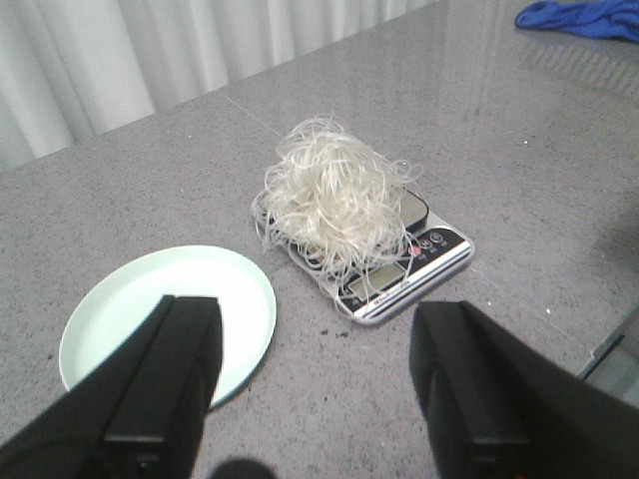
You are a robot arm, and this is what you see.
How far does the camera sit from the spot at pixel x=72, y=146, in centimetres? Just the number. 69.1
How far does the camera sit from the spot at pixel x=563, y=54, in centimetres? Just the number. 80.3
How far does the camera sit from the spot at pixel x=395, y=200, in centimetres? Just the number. 47.4
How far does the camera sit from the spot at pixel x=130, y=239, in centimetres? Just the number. 53.9
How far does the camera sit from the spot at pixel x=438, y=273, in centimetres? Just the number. 44.9
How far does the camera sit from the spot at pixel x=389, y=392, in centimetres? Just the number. 38.7
